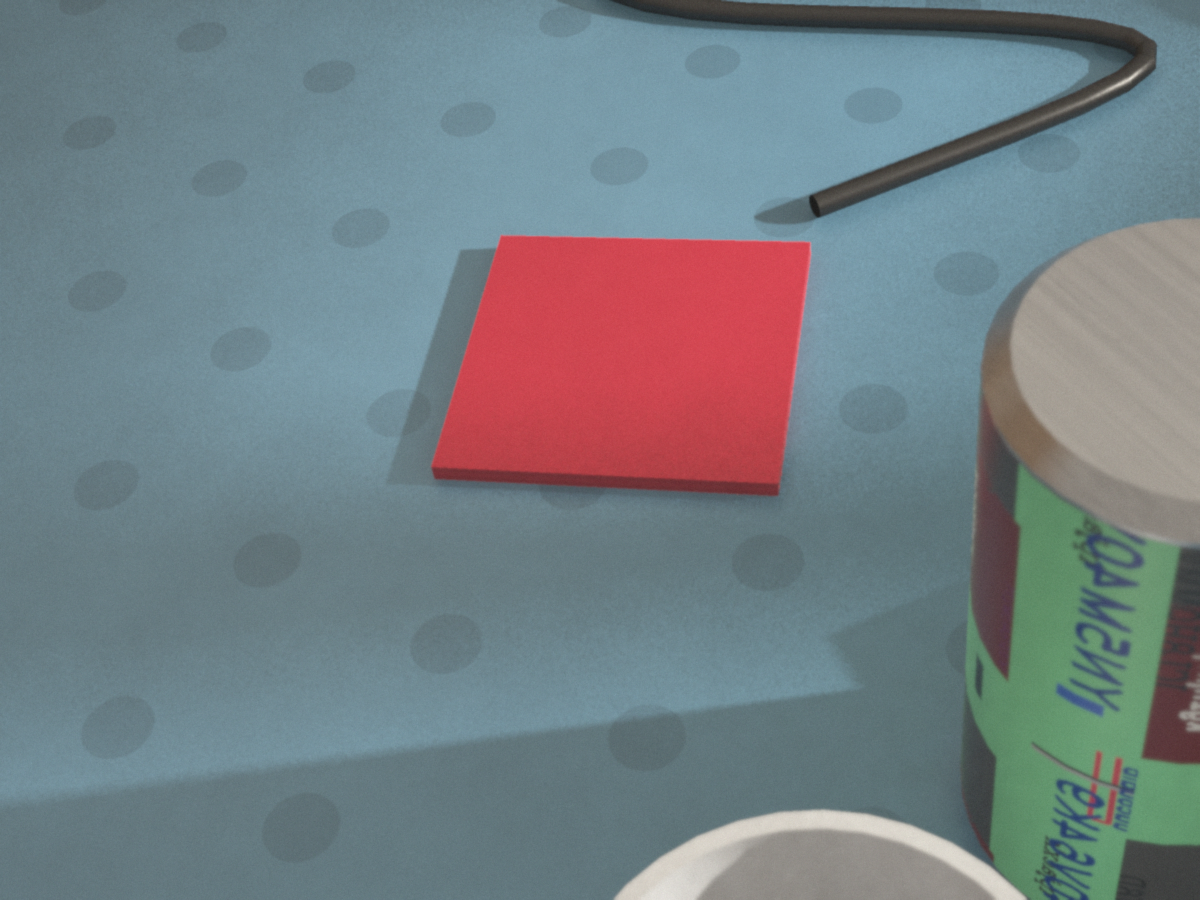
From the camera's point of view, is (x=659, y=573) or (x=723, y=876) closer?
(x=723, y=876)

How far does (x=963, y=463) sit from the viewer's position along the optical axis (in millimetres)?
412

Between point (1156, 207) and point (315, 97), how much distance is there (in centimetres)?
24.2

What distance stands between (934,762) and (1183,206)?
17.9 cm

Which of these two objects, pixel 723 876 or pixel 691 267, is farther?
pixel 691 267

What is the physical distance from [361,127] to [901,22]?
158 mm

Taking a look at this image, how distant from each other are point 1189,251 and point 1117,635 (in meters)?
0.060

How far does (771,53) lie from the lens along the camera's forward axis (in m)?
0.524

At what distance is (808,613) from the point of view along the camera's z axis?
0.389m

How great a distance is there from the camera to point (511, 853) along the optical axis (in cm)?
35.9

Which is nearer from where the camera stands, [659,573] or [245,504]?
[659,573]

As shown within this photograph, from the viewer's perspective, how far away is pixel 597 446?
42.3 cm

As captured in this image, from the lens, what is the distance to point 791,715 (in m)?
0.372

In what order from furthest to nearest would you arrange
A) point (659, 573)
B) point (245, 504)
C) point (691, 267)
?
1. point (691, 267)
2. point (245, 504)
3. point (659, 573)

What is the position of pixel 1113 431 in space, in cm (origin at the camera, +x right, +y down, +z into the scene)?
(7.2, -0.3, 25.3)

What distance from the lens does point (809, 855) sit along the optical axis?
0.266 metres

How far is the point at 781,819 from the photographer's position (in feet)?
0.867

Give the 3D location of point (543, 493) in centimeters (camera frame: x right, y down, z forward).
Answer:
(-1.3, 1.0, 42.1)

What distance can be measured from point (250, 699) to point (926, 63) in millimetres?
263

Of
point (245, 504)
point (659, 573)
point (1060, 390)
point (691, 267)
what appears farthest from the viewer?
point (691, 267)

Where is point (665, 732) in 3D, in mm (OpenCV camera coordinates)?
(14, 58, 373)

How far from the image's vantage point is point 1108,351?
26.3cm

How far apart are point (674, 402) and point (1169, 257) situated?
0.559 feet
